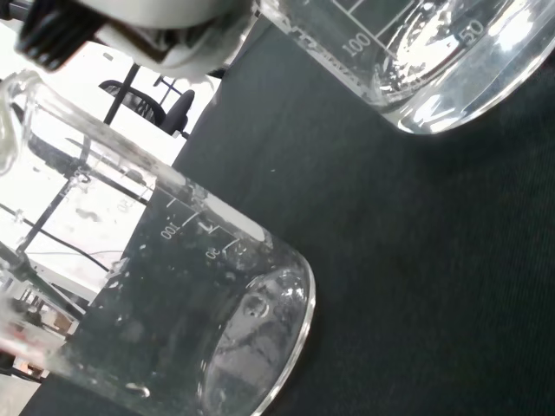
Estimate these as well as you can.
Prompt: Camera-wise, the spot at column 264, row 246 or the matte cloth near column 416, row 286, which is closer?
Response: The matte cloth near column 416, row 286, I think.

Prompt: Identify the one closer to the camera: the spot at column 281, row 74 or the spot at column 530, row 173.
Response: Going with the spot at column 530, row 173.

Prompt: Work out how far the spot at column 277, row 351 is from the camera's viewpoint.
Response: It's 5.6 in away.

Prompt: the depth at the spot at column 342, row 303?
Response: I'd say 5.6 in.

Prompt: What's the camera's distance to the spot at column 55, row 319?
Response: Looks like 4.9 in.

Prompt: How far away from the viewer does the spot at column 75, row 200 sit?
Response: Somewhere near 4.8 in.

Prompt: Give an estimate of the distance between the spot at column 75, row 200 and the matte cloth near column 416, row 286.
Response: Roughly 3.2 in.

